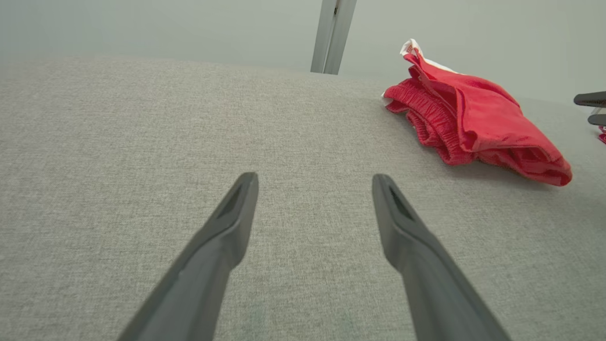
**Roughly how far is the surface at (x=236, y=235) from the surface at (x=25, y=330) in the actual scene in mm? Number only.**
135

**Roughly how far is the surface at (x=510, y=311) from the surface at (x=211, y=35) in the actual scene in mm? Number only.**
705

**Roughly how far is the surface at (x=125, y=138) from the surface at (x=157, y=203) in the actual scene in mm? Number only.**
81

